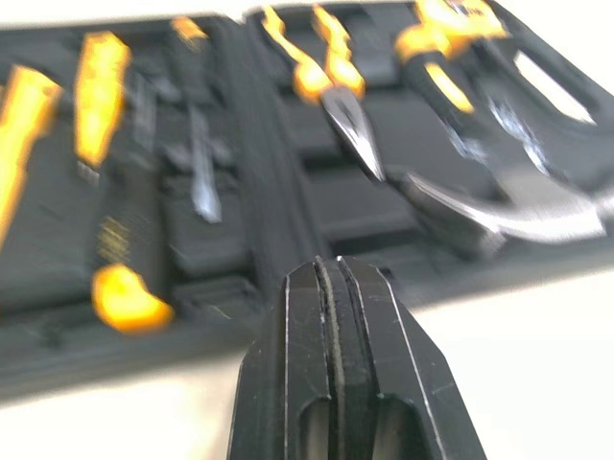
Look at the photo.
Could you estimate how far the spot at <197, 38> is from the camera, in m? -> 0.227 metres.
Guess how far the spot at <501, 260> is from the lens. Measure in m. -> 0.145 metres.
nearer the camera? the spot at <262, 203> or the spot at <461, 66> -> The spot at <262, 203>.
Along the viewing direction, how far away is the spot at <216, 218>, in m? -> 0.151 metres.
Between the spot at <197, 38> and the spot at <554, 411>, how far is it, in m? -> 0.250 metres.
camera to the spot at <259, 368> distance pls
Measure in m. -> 0.061 metres.
